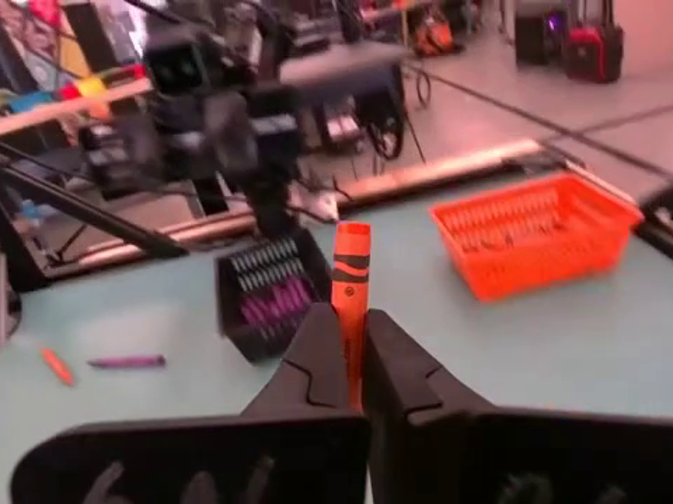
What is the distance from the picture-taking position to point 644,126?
112.28 inches

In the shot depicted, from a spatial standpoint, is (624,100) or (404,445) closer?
(404,445)

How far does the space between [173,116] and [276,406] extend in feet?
1.167

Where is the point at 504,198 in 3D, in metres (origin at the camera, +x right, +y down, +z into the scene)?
(0.173, -0.056, 0.485)

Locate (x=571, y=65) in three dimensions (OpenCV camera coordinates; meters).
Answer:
(1.940, -1.554, 3.887)

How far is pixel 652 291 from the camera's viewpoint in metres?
0.396

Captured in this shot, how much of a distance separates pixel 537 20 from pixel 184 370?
15.844 ft

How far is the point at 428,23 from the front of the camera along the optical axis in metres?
5.154

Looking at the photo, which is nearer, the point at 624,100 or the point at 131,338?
the point at 131,338

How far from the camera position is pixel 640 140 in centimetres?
268.1

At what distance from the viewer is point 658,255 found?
1.427ft

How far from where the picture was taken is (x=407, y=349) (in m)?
0.083

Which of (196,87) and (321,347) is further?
(196,87)

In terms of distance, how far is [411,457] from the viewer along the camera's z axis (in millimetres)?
64

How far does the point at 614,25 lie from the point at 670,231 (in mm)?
3887

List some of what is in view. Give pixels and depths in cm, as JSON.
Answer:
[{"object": "orange crayon", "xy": [348, 300], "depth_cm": 10.1}]

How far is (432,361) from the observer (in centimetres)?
7.8

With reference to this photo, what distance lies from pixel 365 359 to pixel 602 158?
294.6 cm
